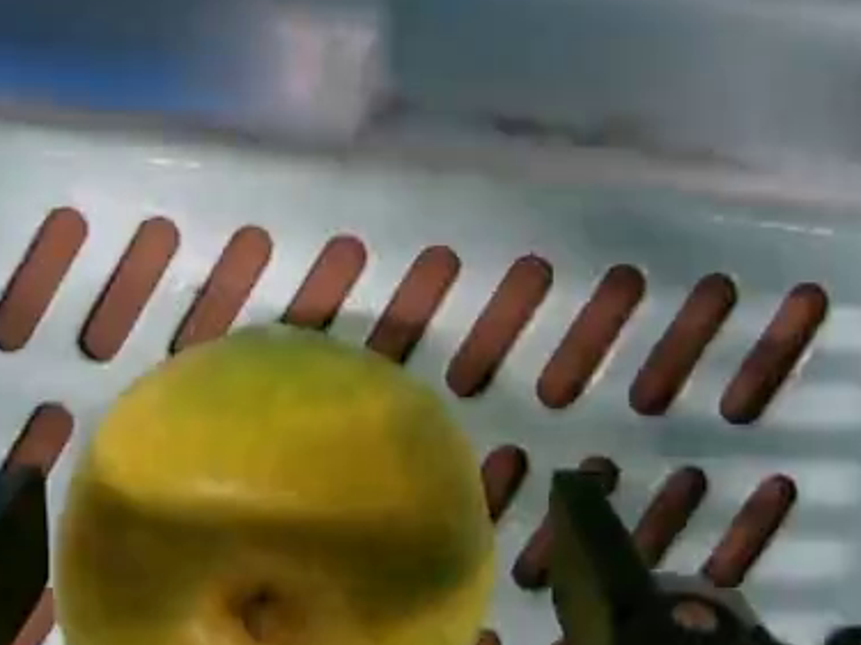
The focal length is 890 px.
(1) Along the line the hand is pointing, how far ahead of the fingertips does the basket near (x=823, y=395) lie?
[a] 0.056 metres
[b] 0.026 metres
[c] 0.119 metres
Solution: [a] 0.056 metres
(2) How far is the fruit near (x=278, y=556) from the end of the gripper fingers? Give it in meters.
Solution: 0.017 metres
(3) Looking at the image, how far left or right of the fingertips is the basket near (x=823, y=395)?
[a] right 0.119 metres
[b] left 0.119 metres
Solution: [a] right 0.119 metres
